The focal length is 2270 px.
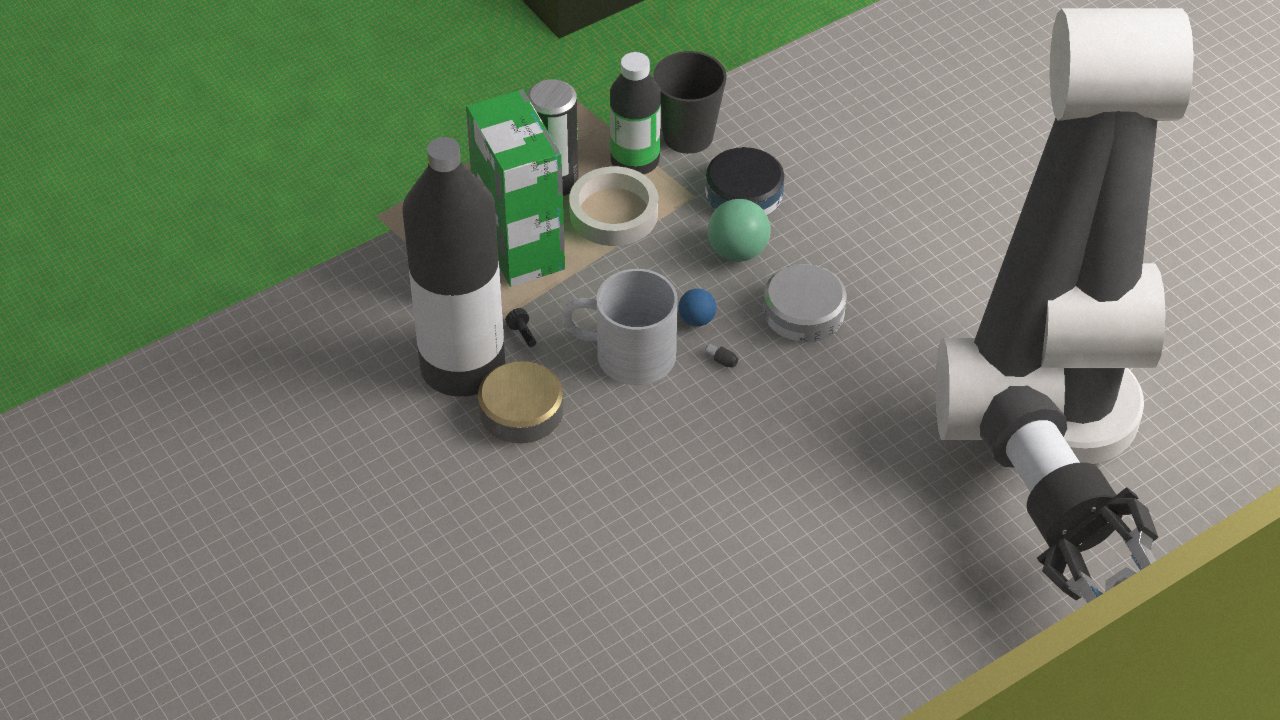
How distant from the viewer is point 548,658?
2.11m

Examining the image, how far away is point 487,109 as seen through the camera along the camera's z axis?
91.68 inches

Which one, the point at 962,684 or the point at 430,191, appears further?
the point at 430,191

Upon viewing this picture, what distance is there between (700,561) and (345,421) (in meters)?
0.39

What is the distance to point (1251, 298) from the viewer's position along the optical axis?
2400 mm

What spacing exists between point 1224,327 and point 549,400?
713 mm

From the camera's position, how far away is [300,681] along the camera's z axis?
2.10 m

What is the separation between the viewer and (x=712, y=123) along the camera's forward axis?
2508 mm

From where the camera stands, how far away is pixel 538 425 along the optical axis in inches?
88.66

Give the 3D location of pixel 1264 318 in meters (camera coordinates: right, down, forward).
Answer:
(0.654, -0.043, 2.382)

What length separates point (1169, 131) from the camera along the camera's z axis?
256.0 cm

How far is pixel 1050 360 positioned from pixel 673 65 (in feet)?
1.96

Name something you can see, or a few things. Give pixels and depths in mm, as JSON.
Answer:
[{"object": "bottle", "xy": [454, 273], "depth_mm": 2168}]

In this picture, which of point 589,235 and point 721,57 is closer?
point 589,235

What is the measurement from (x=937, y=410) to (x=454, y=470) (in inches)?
18.98

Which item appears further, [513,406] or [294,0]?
[294,0]

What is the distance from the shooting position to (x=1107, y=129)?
2.06 metres

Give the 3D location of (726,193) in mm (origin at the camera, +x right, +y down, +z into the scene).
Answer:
(93, -179, 2447)
